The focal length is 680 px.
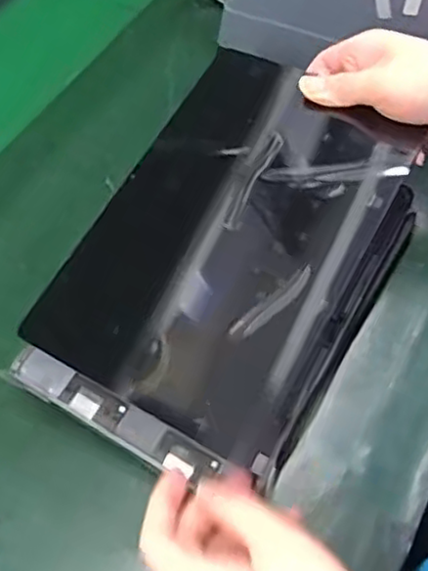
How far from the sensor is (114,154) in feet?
1.79

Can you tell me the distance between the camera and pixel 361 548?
401 mm

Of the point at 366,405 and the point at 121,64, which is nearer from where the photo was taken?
the point at 366,405

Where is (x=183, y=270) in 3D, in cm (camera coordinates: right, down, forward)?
(-1.9, -1.0, 42.0)

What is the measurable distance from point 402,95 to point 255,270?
146 mm

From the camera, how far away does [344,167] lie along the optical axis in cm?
42.3

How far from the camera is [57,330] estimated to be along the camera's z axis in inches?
16.26

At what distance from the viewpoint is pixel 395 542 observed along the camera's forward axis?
403 mm

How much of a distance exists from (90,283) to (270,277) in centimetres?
11.2

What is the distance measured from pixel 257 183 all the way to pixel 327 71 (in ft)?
0.33

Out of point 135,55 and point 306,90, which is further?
point 135,55

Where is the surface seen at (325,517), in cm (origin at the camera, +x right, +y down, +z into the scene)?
(6.5, 13.2, 40.7)

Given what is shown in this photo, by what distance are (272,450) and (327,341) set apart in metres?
0.08

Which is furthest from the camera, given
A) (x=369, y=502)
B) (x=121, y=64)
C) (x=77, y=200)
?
(x=121, y=64)

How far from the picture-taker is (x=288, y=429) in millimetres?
413

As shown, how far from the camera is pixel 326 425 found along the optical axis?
44.2 centimetres

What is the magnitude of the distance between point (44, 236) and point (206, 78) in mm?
167

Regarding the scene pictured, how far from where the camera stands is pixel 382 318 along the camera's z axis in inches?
18.51

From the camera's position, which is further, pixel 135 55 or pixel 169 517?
pixel 135 55

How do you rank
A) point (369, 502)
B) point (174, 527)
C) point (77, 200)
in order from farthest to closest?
1. point (77, 200)
2. point (369, 502)
3. point (174, 527)

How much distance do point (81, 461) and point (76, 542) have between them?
0.146 feet

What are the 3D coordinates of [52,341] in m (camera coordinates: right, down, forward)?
(-0.096, 0.032, 0.411)

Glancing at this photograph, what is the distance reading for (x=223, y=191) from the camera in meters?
0.43
